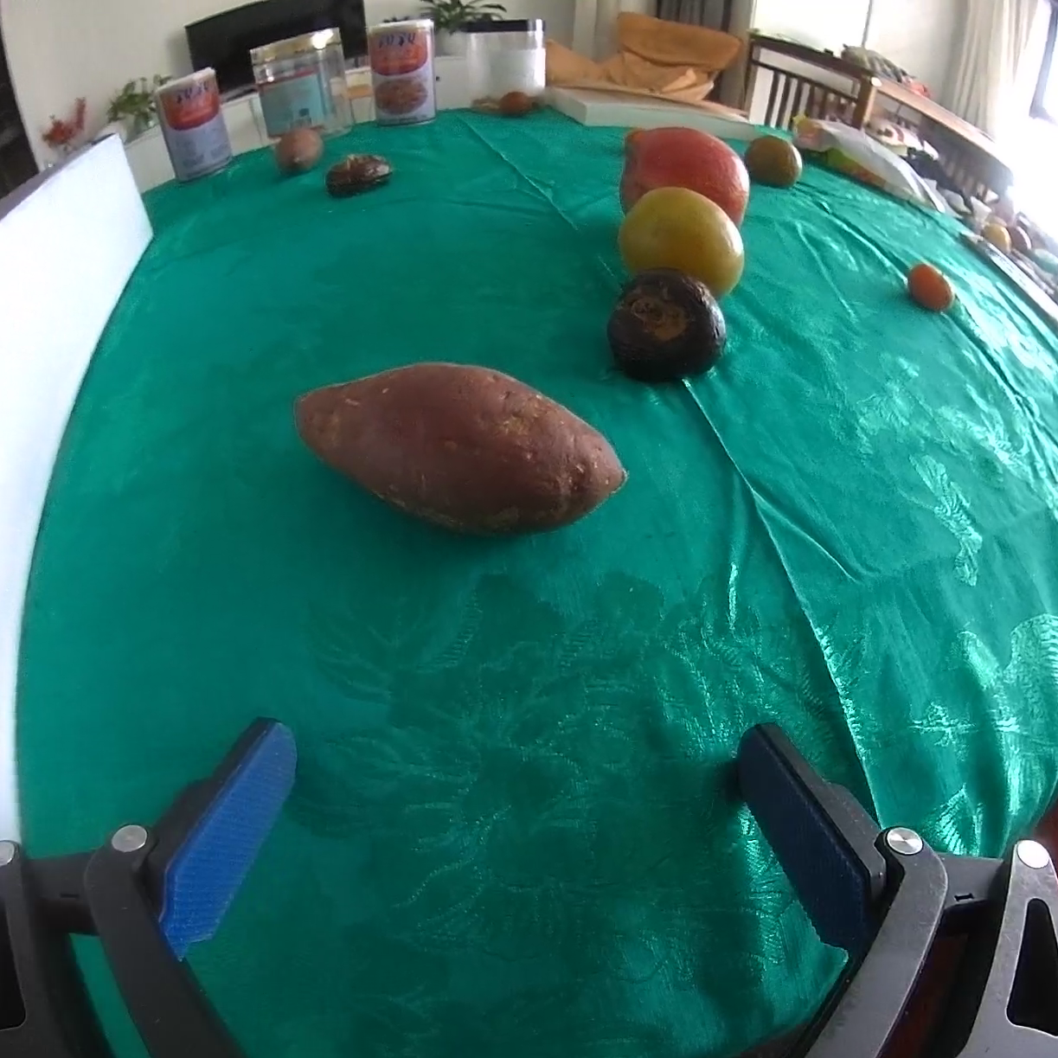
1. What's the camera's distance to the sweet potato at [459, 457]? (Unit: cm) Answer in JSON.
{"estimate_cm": 11.6}
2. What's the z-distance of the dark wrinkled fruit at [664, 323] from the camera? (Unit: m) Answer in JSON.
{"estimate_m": 0.159}
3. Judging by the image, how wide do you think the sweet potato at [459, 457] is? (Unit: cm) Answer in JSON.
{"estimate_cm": 3.9}
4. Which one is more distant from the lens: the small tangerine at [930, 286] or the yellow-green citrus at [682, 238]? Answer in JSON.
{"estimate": "small tangerine"}
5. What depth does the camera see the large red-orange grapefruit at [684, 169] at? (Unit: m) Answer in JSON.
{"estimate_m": 0.181}
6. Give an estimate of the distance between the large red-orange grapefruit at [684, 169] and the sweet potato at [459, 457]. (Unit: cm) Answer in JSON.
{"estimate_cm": 19.1}
